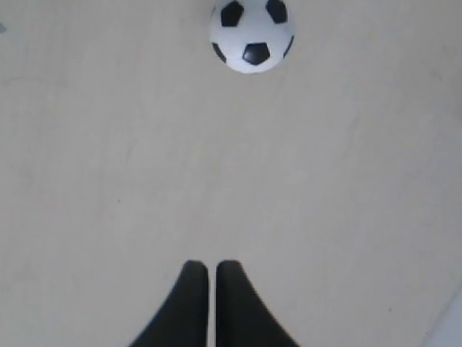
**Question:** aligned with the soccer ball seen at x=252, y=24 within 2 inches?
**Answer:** Nope

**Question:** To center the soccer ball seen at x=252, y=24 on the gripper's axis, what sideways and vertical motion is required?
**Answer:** Right: 0.5 inches, up: 2.4 inches

